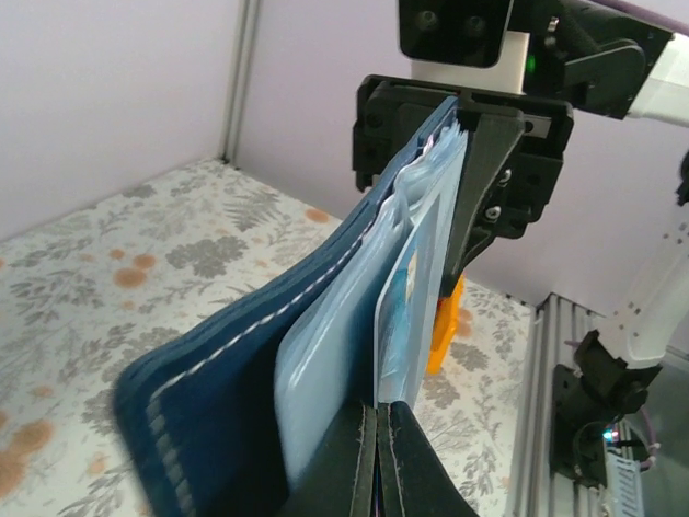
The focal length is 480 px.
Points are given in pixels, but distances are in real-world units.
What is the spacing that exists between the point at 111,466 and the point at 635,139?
0.830 m

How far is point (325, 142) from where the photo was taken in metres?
0.939

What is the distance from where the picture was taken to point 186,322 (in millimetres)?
609

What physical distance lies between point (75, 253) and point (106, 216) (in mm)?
100

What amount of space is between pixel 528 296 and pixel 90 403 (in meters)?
0.760

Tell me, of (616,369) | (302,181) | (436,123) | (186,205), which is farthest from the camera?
(302,181)

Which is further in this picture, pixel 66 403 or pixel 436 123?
pixel 66 403

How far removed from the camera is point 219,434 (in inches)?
2.67

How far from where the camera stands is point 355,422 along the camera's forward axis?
8.1 centimetres

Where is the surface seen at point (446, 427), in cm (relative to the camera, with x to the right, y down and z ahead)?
(12.6, 20.9, 57.9)

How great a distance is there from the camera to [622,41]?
0.267m

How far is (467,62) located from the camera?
19.7cm

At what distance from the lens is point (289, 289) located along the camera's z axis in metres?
0.077

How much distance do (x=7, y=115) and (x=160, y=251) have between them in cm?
24.3

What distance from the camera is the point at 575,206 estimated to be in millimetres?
808

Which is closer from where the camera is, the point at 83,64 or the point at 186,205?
the point at 83,64

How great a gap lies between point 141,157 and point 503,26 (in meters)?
0.752

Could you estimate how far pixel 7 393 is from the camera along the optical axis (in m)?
0.477

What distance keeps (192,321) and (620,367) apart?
52.4cm

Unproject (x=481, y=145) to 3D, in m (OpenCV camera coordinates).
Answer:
(0.058, -0.048, 0.196)

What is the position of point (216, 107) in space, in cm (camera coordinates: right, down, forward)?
(-24.8, -29.3, 93.2)

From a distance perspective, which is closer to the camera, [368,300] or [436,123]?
[368,300]

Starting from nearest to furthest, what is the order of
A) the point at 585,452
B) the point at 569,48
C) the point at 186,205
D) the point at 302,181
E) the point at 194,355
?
1. the point at 194,355
2. the point at 569,48
3. the point at 585,452
4. the point at 186,205
5. the point at 302,181
